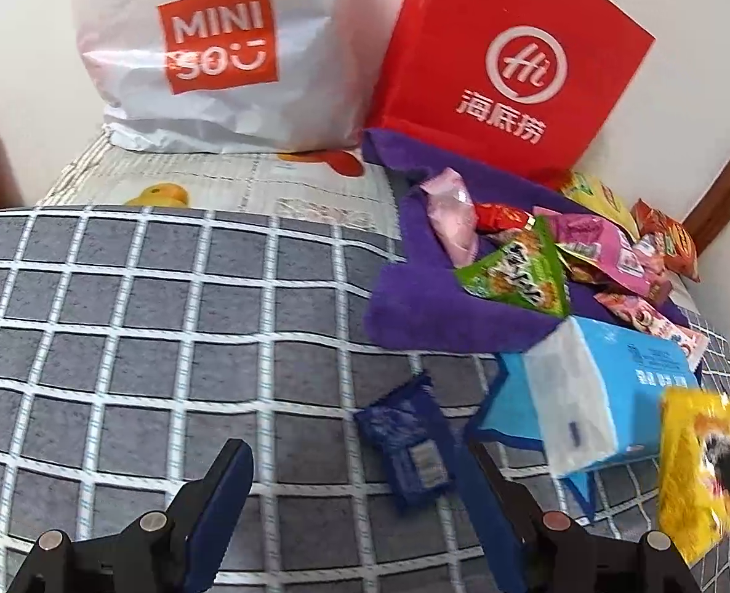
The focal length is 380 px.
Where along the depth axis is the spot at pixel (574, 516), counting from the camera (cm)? 17.6 cm.
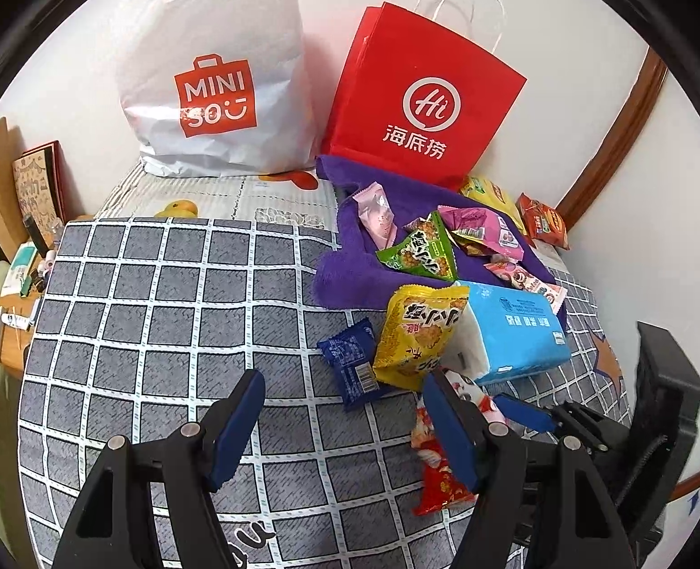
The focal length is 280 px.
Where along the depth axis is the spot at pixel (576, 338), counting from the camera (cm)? 34.0 cm.
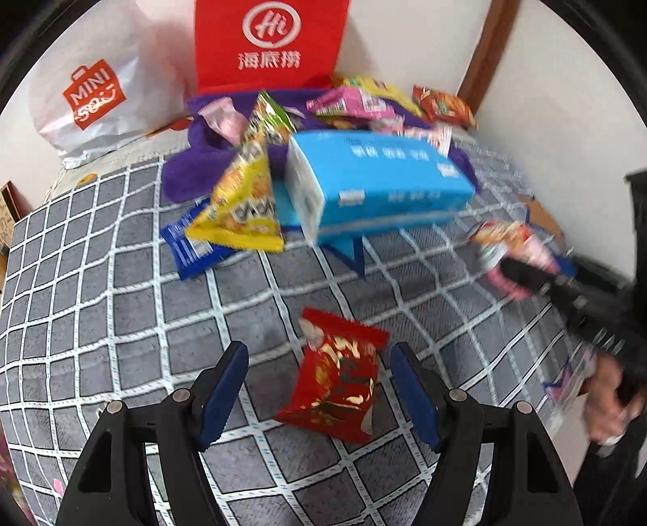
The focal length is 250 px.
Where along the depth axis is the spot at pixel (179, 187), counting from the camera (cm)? 18.7 cm.
